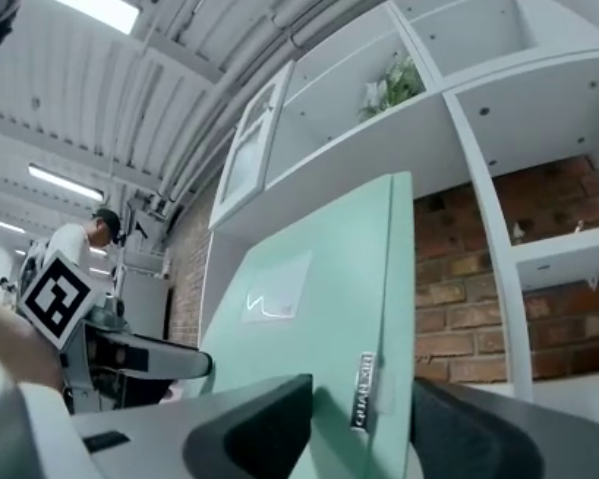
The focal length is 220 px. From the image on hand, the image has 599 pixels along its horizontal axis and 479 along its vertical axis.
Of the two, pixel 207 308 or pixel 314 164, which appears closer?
pixel 314 164

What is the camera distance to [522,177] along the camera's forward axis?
0.34 meters

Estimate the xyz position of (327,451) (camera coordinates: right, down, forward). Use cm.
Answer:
(0.7, 9.4, 7.3)

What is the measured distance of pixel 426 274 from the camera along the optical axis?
45.5 cm

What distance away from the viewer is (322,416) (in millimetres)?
85

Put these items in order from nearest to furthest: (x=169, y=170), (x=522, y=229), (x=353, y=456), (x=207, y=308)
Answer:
1. (x=353, y=456)
2. (x=522, y=229)
3. (x=207, y=308)
4. (x=169, y=170)

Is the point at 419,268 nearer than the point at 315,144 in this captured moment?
Yes

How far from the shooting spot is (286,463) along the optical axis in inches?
2.53

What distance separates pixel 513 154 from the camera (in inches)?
10.76

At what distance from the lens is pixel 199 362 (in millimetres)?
185

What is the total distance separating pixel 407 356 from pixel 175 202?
340.5 cm

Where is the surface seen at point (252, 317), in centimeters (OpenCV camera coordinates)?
(-3.5, 5.5, 15.7)

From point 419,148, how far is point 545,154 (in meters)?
0.25

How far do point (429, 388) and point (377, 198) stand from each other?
0.382 feet

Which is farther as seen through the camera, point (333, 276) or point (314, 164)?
point (314, 164)

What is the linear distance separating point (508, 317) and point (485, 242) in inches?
13.81

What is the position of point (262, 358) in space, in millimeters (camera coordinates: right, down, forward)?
(-26, 73, 129)

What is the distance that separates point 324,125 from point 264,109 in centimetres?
26.7

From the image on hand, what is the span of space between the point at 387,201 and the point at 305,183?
1.190 ft

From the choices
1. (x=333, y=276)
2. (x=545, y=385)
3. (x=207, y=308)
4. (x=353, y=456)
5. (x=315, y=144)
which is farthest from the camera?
(x=315, y=144)

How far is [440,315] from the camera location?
1.311 ft

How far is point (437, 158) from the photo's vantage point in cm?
35.7

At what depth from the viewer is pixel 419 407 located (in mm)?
64
